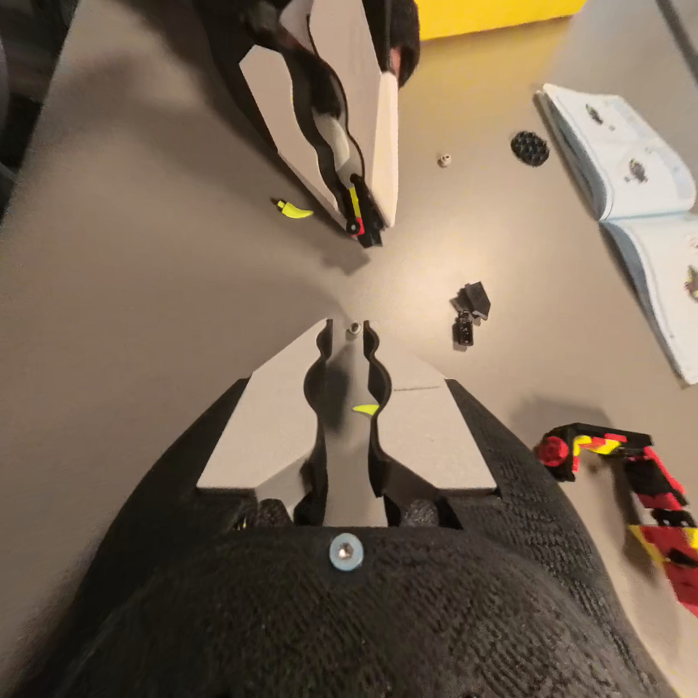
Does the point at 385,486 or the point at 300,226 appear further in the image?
the point at 300,226

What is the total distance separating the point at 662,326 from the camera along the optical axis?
0.676 feet

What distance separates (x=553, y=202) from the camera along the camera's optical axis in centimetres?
22.7

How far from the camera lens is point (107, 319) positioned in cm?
14.1

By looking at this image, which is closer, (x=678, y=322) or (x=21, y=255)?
(x=21, y=255)

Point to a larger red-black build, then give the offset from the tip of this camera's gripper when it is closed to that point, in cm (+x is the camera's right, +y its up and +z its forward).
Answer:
[652,480], offset (16.4, -8.4, 0.4)

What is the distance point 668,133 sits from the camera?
0.28m

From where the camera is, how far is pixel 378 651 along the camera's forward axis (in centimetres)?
4.0

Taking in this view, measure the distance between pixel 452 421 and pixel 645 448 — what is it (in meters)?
0.16

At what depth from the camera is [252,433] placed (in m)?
0.08

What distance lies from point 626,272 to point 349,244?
21.3cm

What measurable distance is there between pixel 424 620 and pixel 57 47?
169.8 cm

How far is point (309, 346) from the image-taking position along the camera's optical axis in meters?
0.11

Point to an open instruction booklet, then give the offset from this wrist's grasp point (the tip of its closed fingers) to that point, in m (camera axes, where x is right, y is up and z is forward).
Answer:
(634, 189), offset (0.224, 0.112, 0.076)

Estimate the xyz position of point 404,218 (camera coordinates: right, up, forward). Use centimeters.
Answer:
(3.7, 8.6, 19.4)

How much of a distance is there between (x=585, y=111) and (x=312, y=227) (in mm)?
272

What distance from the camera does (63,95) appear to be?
170mm

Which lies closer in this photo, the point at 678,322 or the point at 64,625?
the point at 64,625

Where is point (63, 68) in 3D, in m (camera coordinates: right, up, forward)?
(-0.171, 0.167, 0.175)
